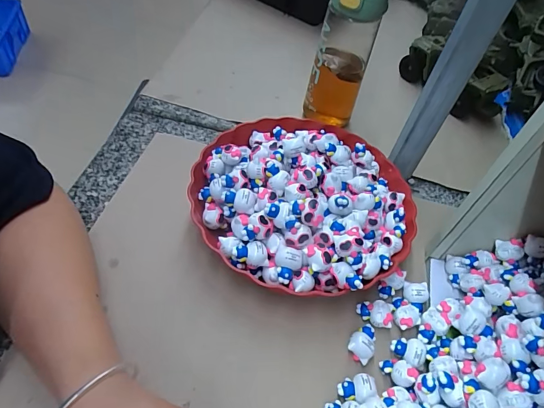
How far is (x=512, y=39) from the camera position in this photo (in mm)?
710

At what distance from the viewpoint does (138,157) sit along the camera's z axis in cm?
47.5

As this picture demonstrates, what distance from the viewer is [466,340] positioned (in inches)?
12.35

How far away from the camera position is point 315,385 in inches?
12.77

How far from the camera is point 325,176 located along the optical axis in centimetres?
40.4

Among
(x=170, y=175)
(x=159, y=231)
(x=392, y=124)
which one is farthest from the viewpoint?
(x=392, y=124)

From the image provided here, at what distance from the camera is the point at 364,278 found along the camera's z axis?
13.71 inches

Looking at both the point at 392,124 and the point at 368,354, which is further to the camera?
the point at 392,124

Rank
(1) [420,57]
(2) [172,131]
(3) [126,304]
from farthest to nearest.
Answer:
(1) [420,57], (2) [172,131], (3) [126,304]

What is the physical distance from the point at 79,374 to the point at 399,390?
25.0 centimetres

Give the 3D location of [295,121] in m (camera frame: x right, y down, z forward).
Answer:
(0.031, -0.107, 0.483)

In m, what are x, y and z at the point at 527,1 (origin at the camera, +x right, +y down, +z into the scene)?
(0.531, -0.421, 0.735)

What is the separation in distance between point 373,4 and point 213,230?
312 millimetres

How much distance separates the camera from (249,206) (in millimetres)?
370

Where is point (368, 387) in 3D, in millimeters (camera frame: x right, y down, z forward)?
(82, 155, 308)

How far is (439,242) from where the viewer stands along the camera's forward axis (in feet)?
1.294

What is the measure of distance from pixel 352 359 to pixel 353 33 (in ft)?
1.251

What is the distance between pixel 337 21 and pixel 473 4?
16.4cm

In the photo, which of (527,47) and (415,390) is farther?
(527,47)

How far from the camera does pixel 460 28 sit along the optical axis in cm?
33.9

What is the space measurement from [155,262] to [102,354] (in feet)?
0.398

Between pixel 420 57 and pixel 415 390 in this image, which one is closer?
pixel 415 390

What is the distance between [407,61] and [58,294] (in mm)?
649
